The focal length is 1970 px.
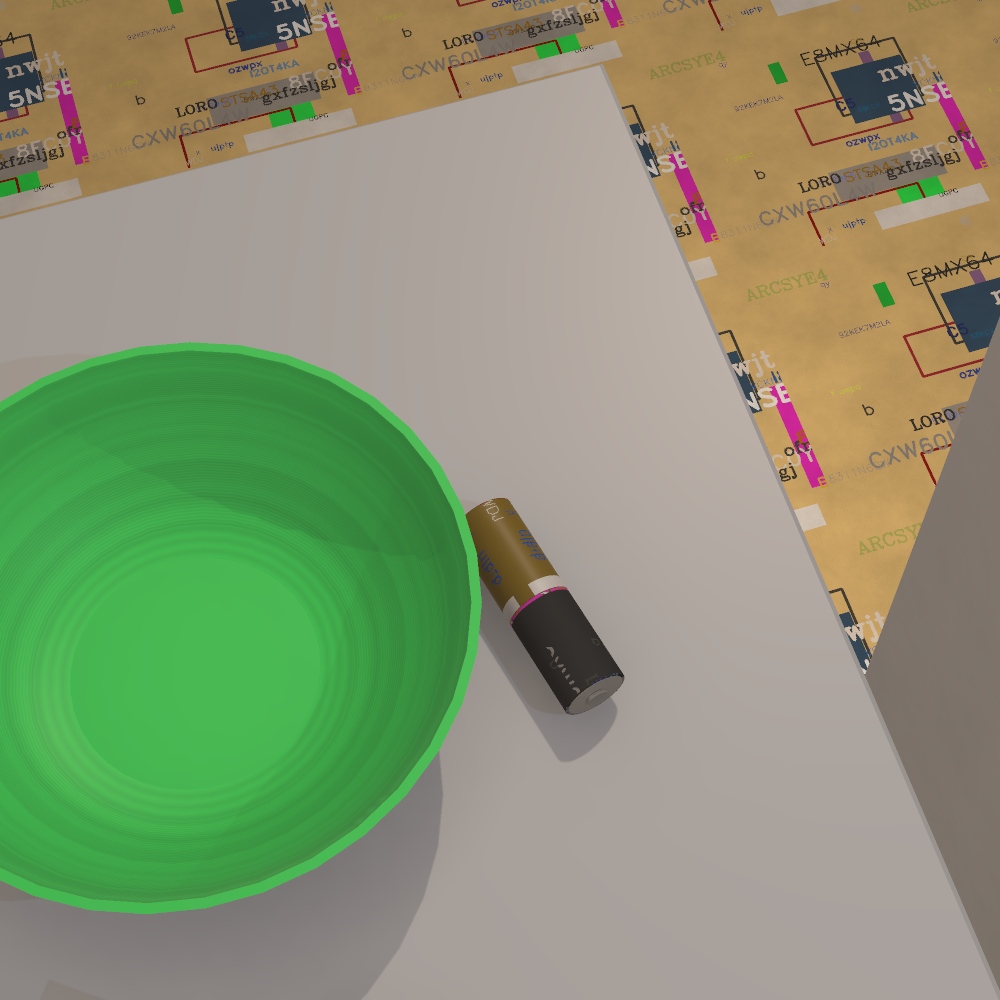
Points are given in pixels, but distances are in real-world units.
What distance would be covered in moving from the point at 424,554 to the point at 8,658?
0.436 feet

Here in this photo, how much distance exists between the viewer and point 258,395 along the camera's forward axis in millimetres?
617

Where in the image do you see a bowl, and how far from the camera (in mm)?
[216, 624], 619 mm

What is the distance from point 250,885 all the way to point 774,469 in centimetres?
22.6

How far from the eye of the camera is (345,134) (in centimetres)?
71.2

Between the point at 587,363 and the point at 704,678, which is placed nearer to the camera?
the point at 704,678

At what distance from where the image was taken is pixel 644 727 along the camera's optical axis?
0.60 metres

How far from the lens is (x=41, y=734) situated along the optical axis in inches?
23.63

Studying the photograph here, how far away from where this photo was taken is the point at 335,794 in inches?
22.70

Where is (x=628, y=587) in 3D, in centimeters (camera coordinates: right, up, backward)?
(4.1, -2.8, -62.6)

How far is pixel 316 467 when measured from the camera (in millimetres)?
621

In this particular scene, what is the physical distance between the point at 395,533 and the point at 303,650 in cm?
4.7

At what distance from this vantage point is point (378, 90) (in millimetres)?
1879

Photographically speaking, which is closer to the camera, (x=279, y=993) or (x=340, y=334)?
(x=279, y=993)

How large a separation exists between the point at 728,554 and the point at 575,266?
121 mm

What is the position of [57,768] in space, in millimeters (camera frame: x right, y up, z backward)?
(-134, -81, -594)

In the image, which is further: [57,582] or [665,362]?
[665,362]

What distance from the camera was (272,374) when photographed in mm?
611
